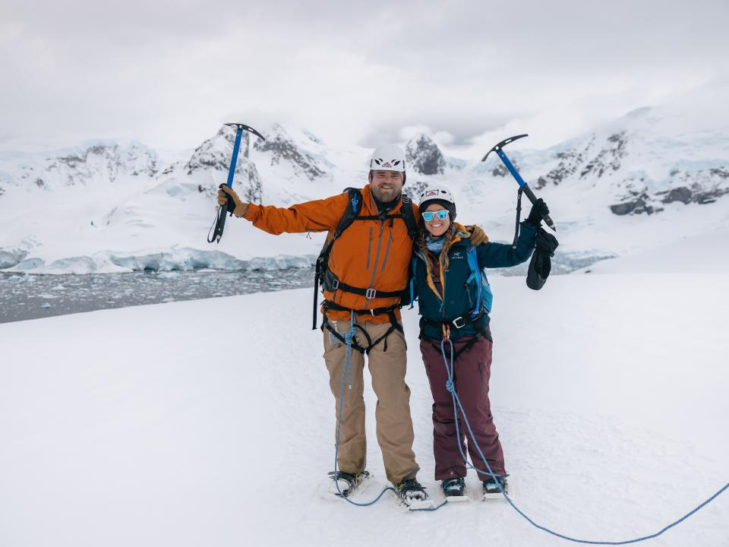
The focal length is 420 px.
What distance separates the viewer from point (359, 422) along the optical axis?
325 cm

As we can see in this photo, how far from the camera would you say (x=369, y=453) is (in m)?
3.89

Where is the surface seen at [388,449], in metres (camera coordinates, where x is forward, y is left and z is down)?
(3.11, -0.18, 1.29)

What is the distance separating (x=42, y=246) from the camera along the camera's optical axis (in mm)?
43375

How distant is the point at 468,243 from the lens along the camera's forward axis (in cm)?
306

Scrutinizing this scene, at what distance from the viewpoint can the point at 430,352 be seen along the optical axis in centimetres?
320

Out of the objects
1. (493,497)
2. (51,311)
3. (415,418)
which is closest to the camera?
(493,497)

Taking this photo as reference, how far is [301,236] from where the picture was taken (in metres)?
66.4

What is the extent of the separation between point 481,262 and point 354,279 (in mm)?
949

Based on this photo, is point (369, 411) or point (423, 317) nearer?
point (423, 317)

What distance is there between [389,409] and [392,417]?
6 cm

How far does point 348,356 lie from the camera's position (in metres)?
3.15

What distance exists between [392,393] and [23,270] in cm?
4611

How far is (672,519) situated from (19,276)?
42.4 meters

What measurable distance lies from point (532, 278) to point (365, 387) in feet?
10.4

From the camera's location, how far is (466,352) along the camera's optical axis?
10.1ft

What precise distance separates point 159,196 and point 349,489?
2541 inches

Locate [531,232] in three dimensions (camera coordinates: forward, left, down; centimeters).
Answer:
(299, -118, -29)

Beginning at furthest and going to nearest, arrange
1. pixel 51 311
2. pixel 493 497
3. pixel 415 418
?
pixel 51 311 → pixel 415 418 → pixel 493 497

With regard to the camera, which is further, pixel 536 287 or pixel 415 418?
pixel 415 418

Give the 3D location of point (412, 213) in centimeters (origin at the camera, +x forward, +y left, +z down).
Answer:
(312, -35, -44)

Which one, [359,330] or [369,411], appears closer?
[359,330]

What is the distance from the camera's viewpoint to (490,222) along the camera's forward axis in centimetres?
7919
